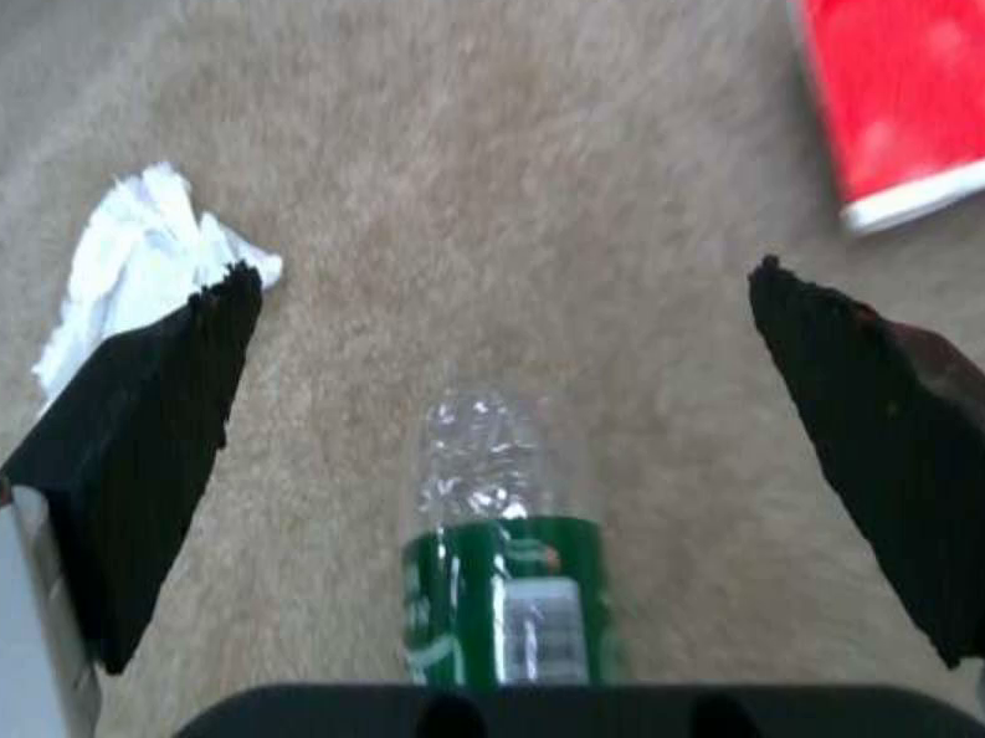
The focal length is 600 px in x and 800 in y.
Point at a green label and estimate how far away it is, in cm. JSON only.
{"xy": [506, 596], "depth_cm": 14.2}
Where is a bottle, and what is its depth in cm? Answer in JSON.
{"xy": [502, 553], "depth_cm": 14.5}
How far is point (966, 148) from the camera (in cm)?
18.9
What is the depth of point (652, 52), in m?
0.260
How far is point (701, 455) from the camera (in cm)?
19.5
